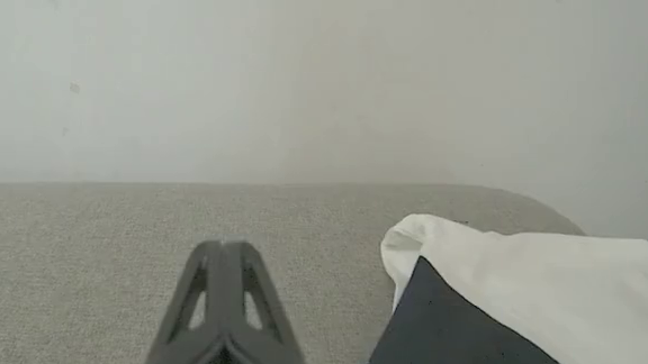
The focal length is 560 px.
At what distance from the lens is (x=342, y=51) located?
56.4 cm

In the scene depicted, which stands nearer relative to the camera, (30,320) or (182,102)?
(30,320)

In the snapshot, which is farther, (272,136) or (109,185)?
(272,136)

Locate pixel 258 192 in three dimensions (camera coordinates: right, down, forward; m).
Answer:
(-0.056, 0.009, 0.460)

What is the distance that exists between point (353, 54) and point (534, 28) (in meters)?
0.17

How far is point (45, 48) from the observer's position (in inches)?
20.41

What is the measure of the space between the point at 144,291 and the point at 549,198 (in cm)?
51.4

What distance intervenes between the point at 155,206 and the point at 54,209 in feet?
0.25

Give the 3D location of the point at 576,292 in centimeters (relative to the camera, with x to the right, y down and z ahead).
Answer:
(13.3, 6.0, 32.3)

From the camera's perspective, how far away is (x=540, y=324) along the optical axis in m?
0.29

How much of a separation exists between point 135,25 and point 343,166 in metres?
0.27

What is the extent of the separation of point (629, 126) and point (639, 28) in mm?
107

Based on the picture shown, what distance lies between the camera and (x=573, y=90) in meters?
0.62

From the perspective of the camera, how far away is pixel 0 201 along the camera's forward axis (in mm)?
397

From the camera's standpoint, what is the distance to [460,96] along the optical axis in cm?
60.5

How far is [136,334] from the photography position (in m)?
0.28

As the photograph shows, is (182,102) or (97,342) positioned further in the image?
(182,102)

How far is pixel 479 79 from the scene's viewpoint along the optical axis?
23.56 inches

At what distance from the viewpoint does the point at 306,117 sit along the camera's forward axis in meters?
0.59

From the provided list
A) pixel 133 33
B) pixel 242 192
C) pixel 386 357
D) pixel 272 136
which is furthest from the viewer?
pixel 272 136

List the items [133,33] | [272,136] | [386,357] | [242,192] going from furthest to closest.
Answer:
[272,136] > [133,33] > [242,192] > [386,357]

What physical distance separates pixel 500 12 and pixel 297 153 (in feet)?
0.79

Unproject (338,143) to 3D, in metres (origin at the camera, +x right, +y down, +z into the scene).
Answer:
(0.012, -0.042, 0.615)
